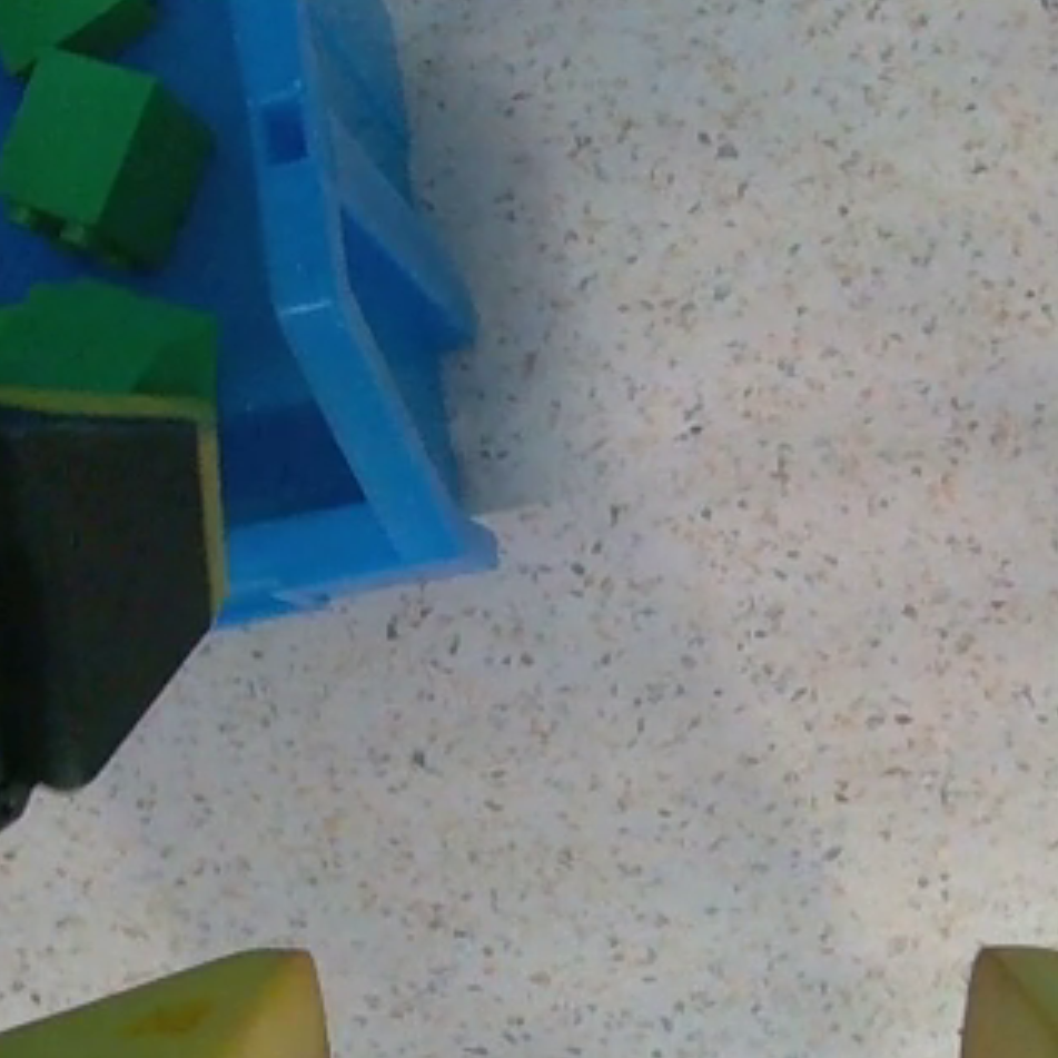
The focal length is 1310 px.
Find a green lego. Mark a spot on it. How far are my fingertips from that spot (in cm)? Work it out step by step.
Where the fingertips would meet: at (641, 1016), depth ≈ 9.3 cm
Green lego: at (101, 158), depth ≈ 30.4 cm
Forward = object depth - fingertip depth = 30.4 - 9.3 = 21.1 cm
Right of the fingertips ≈ -12.3 cm
Down from the fingertips ≈ -12.2 cm
Total distance = sqrt(forward^2 + right^2 + down^2) = sqrt(21.1^2 + (-12.3)^2 + (-12.2)^2) = 27.3 cm
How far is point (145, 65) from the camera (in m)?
0.34
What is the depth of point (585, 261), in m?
0.32
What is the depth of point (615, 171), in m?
0.32
